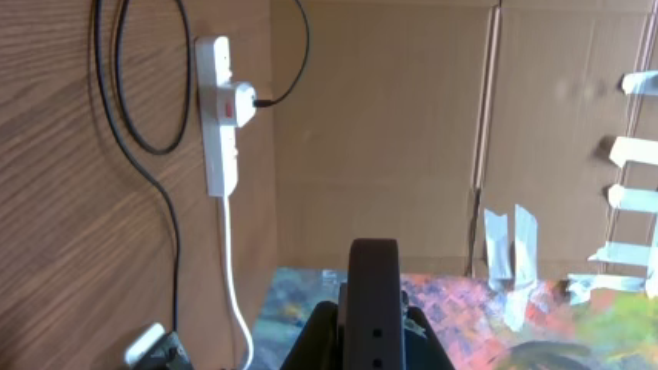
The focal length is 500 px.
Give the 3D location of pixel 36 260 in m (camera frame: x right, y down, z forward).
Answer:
(-0.193, 0.049, 0.354)

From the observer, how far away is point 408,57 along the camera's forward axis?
3.165 feet

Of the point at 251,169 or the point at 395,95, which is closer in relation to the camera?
the point at 251,169

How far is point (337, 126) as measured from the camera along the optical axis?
1.037m

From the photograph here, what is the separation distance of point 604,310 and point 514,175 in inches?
17.08

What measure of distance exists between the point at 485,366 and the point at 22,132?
1.197 metres

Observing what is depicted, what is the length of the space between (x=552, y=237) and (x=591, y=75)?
36.8cm

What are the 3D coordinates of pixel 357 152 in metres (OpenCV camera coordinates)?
(0.062, -0.069, 1.054)

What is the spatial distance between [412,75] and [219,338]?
589mm

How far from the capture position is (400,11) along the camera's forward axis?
3.059ft

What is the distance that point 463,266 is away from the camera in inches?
44.87

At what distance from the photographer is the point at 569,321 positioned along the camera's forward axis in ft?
3.867

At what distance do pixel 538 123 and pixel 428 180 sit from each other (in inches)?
10.17

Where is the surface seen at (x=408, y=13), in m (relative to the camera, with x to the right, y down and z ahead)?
(0.153, -0.331, 0.932)

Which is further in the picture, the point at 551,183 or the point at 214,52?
the point at 551,183

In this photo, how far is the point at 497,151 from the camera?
3.346 feet

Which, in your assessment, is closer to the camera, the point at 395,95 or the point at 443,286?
the point at 395,95

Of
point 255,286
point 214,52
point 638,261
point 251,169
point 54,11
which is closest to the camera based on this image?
point 54,11

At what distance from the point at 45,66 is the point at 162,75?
0.178 meters

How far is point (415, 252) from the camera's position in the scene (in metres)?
1.136

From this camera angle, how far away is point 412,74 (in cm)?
97.6

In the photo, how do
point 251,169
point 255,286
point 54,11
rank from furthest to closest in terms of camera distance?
point 255,286, point 251,169, point 54,11

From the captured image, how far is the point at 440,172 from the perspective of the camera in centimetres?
105.2
